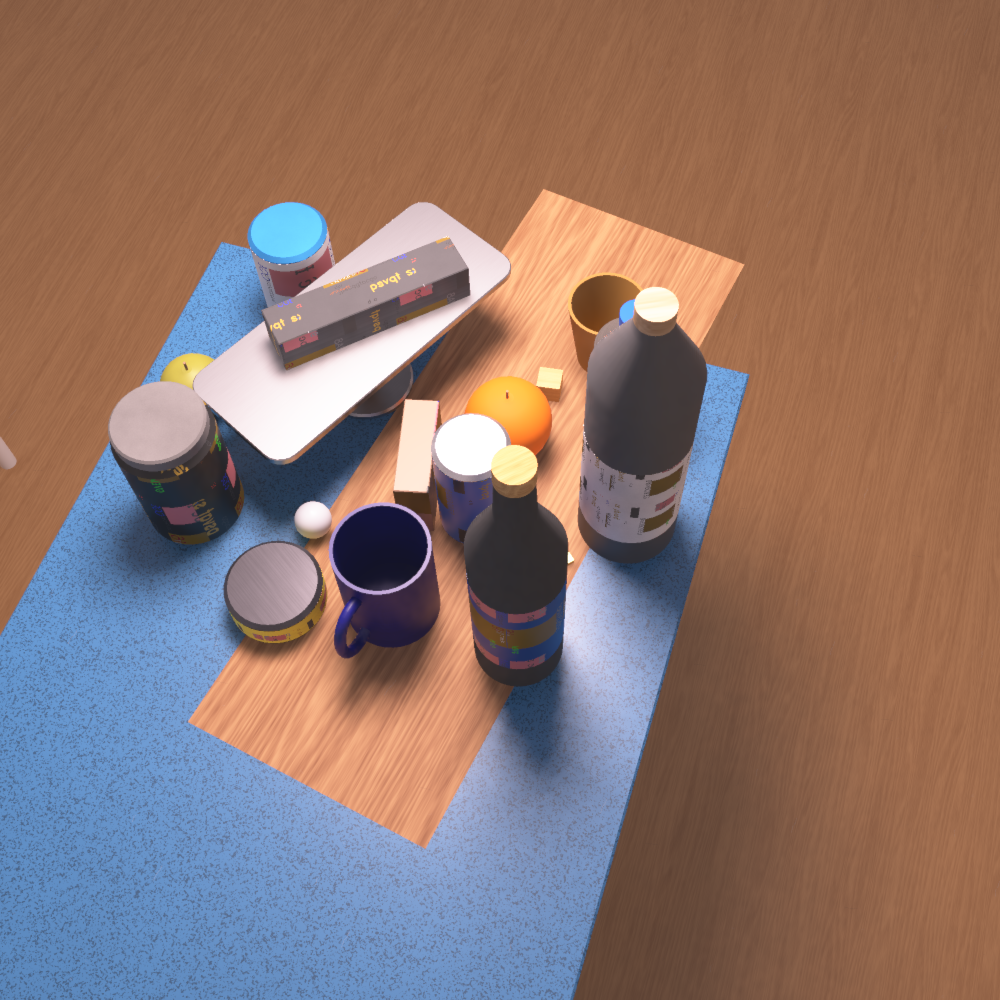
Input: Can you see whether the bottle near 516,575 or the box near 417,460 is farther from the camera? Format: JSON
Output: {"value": "box"}
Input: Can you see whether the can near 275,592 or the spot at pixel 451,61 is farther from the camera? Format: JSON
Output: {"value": "spot at pixel 451,61"}
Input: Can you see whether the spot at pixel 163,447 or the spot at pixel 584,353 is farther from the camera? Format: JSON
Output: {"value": "spot at pixel 584,353"}
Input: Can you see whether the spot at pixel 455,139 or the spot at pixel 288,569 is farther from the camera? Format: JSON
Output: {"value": "spot at pixel 455,139"}
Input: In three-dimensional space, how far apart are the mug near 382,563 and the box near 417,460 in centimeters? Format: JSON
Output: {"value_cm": 9.9}
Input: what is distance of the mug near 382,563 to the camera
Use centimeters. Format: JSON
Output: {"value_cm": 109.4}
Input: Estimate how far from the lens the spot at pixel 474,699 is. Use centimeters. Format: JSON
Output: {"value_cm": 103.8}
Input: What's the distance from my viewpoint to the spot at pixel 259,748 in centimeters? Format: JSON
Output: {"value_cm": 102.2}
